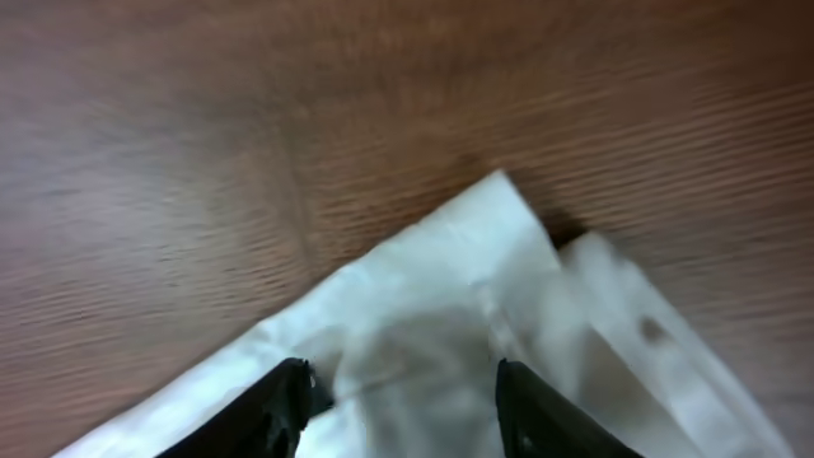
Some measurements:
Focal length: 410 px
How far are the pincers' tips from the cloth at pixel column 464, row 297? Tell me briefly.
About 0.028 m from the cloth at pixel column 464, row 297.
